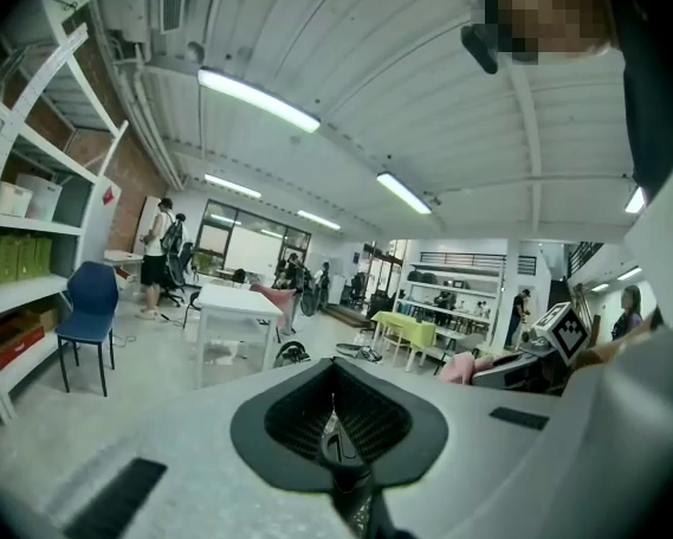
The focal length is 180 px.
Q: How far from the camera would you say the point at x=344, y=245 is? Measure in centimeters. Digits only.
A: 560.8
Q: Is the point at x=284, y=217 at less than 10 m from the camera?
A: yes
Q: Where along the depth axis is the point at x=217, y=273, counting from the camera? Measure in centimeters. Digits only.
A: 438.1
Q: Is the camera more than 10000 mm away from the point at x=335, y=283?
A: no
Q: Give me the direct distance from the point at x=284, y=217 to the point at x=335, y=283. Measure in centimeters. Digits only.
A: 247.8
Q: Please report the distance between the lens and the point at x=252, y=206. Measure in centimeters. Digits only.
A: 446.2
